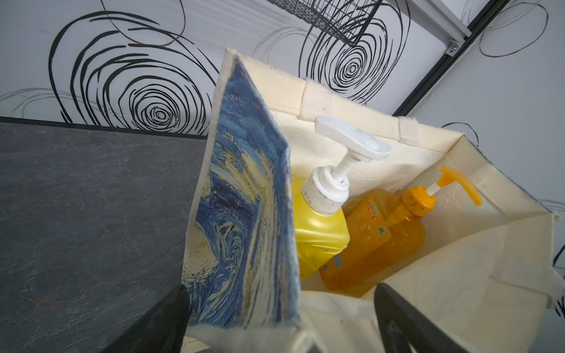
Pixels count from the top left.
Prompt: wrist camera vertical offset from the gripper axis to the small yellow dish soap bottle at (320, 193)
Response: Up: 0.4 inches

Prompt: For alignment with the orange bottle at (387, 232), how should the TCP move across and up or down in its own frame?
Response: Right: 5.7 inches and down: 3.6 inches

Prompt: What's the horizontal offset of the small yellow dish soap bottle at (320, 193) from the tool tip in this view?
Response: Right: 1.2 inches

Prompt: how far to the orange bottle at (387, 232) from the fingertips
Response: Roughly 8.8 inches

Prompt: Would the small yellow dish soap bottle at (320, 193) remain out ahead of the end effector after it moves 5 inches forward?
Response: No

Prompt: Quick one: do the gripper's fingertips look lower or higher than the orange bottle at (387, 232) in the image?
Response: Lower

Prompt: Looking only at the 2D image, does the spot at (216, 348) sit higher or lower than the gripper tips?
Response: Lower

